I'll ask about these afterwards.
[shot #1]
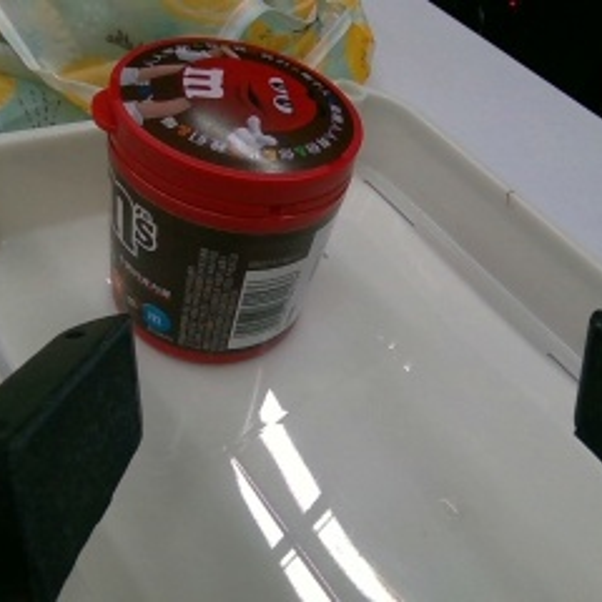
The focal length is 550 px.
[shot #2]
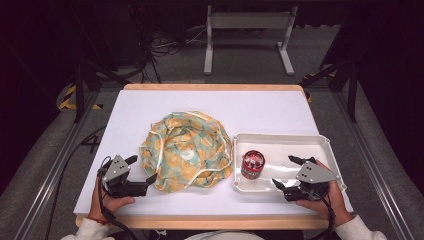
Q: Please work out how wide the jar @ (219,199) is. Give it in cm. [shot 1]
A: 5.6 centimetres
